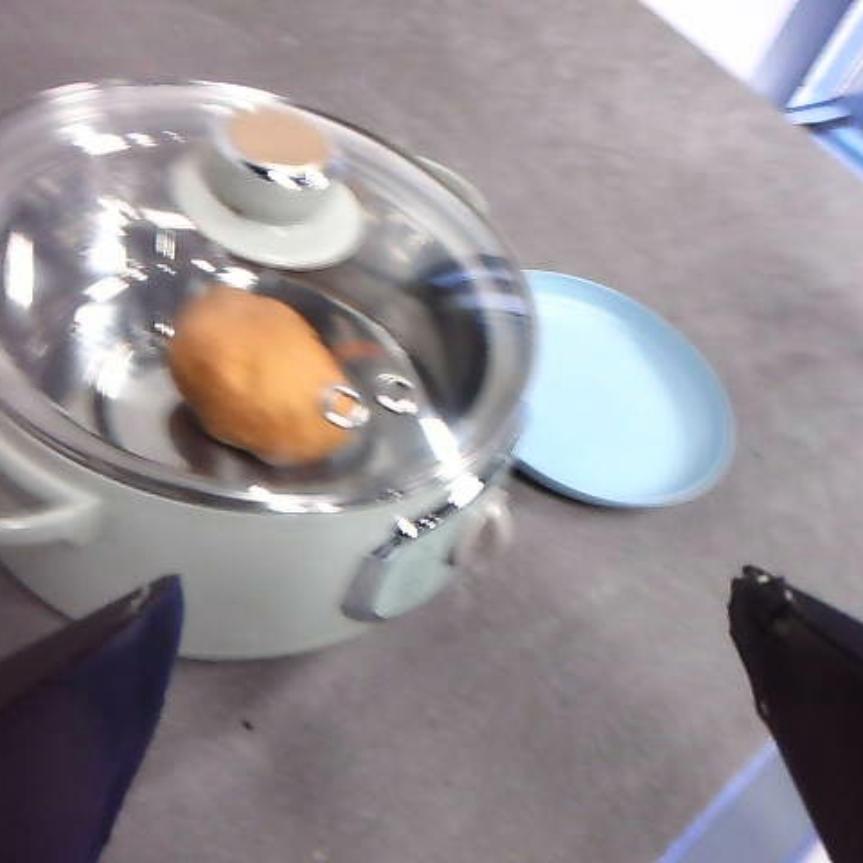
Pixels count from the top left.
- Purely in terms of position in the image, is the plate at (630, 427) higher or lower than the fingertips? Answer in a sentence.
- The plate at (630, 427) is higher in the image.
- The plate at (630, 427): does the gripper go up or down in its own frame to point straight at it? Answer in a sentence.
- For pointing at the plate at (630, 427), the required vertical shift in gripper coordinates is down.
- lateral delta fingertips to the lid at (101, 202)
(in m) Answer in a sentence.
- The left/right gap between the gripper fingers and the lid at (101, 202) measures 0.162 m to the left.
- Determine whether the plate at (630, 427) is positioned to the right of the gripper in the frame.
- Yes.
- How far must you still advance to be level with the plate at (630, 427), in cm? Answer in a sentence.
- Measured along the approach axis, the fingertips are short of the plate at (630, 427) by 39.7 cm.
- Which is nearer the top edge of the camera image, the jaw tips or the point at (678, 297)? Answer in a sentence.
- The point at (678, 297) is nearer the top of the camera image than the jaw tips.
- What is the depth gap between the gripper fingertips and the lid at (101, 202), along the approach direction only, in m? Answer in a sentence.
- Looking down the gripper's axis, the fingertips are behind the lid at (101, 202) by 0.269 m.
